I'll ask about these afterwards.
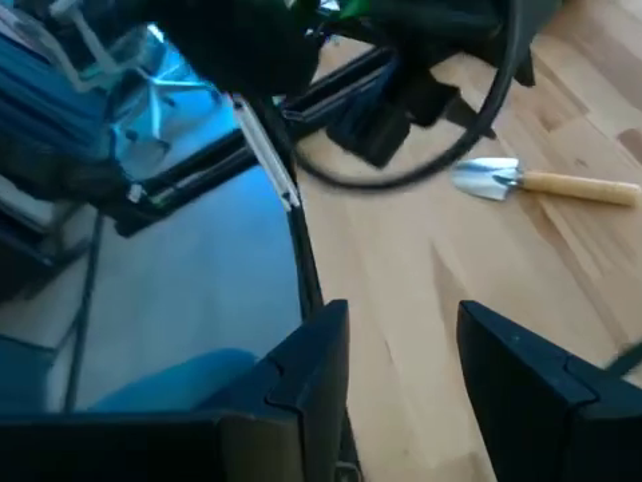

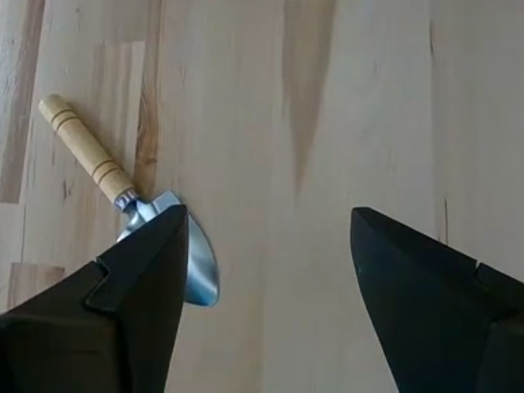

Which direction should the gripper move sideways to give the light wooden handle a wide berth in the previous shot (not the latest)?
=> left
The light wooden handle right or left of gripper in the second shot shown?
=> left
